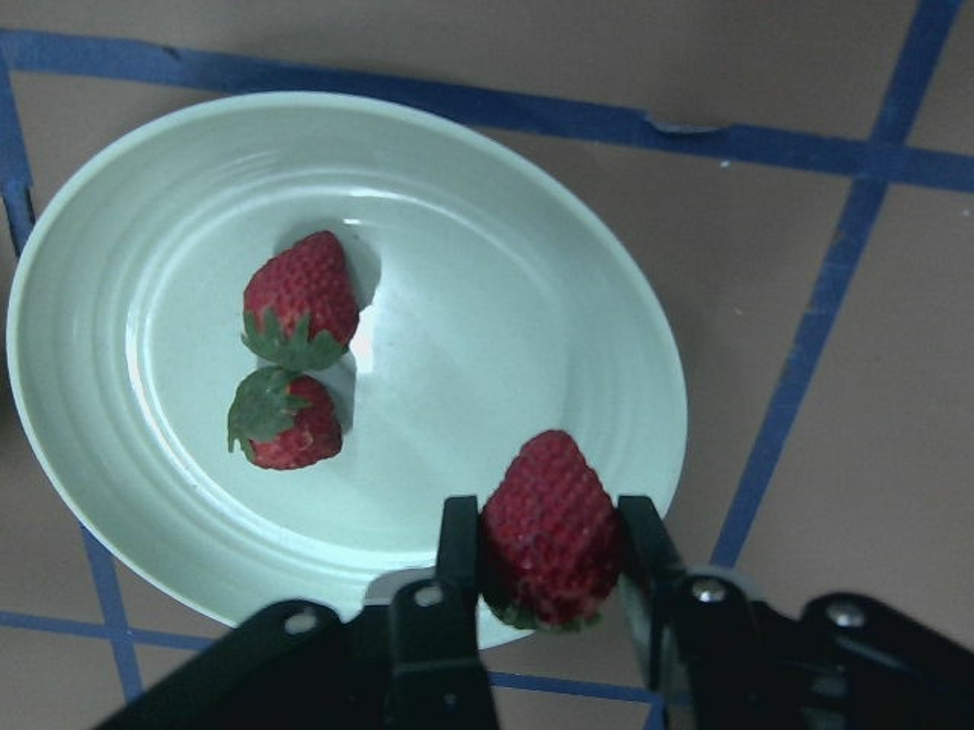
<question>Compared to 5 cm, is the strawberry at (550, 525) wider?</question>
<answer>no</answer>
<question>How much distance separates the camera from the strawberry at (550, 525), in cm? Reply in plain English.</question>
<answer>The z-distance from the camera to the strawberry at (550, 525) is 13 cm.</answer>
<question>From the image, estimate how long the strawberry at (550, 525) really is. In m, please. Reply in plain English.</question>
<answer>In real life, the strawberry at (550, 525) is about 0.04 m long.</answer>
